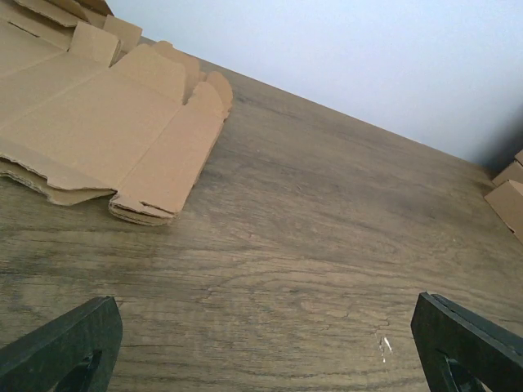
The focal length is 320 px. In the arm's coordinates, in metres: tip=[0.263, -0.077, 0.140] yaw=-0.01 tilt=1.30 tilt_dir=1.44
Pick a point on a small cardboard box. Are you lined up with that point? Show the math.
Small cardboard box: pixel (127, 130)
Where the gripper would land, going straight down: below the picture
Error right in the picture ≈ -0.093 m
Error up in the picture ≈ 0.218 m
Picture right, in the arm's axes = (cos(yaw), sin(yaw)) = (cos(-0.01), sin(-0.01)) = (1.000, -0.010)
Picture up, in the arm's axes = (-sin(yaw), cos(yaw)) = (0.010, 1.000)
Move = error right × picture right + error up × picture up = -0.093 × (1.000, -0.010) + 0.218 × (0.010, 1.000) = (-0.091, 0.219) m
Goal = tip + move = (0.263, -0.077) + (-0.091, 0.219) = (0.172, 0.142) m
Distance to move = √((-0.091)² + 0.219²) = 0.237 m
Lined up (within 0.02 m)? 0.237 ≥ 0.02, so no
